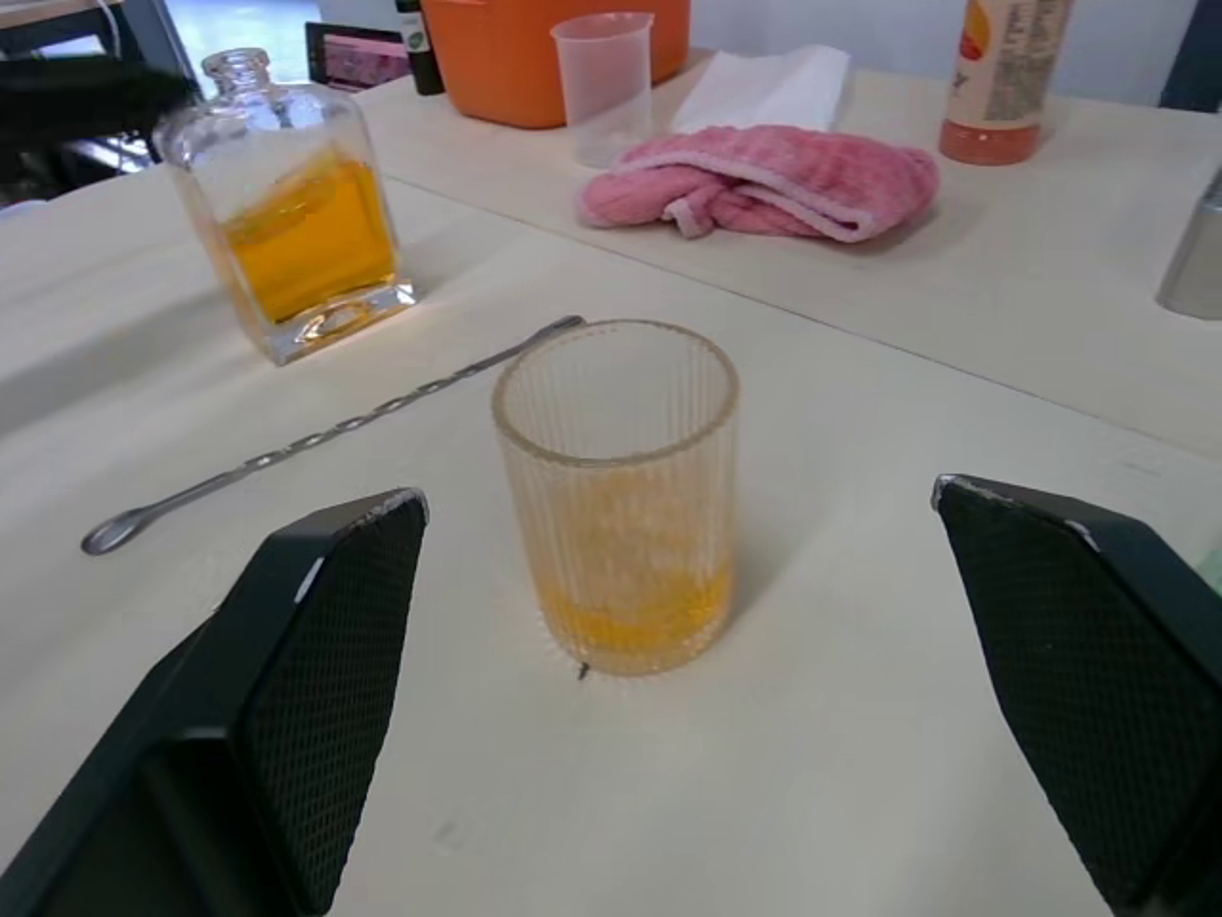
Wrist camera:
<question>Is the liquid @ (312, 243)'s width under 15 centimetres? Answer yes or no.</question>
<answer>Yes.</answer>
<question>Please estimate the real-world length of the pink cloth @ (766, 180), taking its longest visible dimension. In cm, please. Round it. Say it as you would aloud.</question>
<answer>Twenty-one centimetres.</answer>
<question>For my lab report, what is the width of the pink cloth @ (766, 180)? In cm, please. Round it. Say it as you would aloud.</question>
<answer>Seven centimetres.</answer>
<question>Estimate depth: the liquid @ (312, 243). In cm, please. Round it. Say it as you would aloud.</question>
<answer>Thirty-nine centimetres.</answer>
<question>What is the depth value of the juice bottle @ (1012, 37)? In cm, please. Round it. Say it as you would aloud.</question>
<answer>Forty-six centimetres.</answer>
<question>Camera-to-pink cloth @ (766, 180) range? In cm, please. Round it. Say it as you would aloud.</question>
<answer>Forty-five centimetres.</answer>
